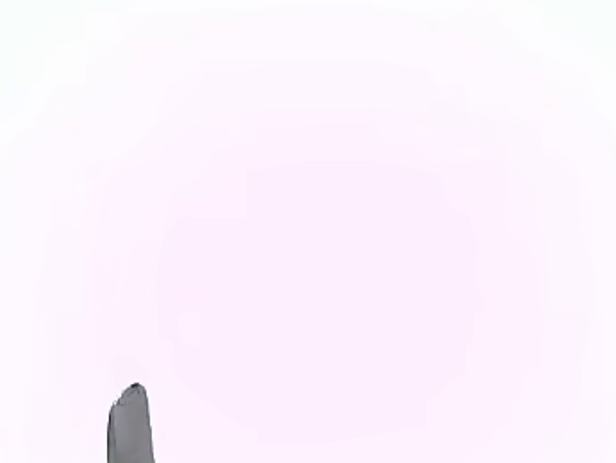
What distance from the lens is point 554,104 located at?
362mm

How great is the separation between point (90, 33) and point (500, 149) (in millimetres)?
134

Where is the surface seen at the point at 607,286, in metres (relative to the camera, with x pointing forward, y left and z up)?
(0.333, -0.083, -0.015)

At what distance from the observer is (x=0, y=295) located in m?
0.339

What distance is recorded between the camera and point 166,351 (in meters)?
0.329

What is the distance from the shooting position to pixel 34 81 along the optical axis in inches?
14.76

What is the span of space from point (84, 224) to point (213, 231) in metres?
0.038

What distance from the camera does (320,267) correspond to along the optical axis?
339 millimetres

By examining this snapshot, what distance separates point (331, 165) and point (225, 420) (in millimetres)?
82

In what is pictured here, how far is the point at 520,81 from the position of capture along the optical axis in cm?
36.7

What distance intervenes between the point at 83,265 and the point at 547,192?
133 millimetres

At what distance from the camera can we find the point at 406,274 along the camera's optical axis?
33.7cm

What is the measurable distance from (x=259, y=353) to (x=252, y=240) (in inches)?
1.34

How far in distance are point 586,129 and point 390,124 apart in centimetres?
5.8

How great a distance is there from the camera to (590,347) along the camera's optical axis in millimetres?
324

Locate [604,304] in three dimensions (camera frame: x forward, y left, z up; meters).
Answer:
(0.330, -0.081, -0.019)

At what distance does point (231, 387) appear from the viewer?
0.323m

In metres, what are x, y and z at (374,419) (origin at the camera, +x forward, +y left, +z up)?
(0.317, -0.017, -0.048)
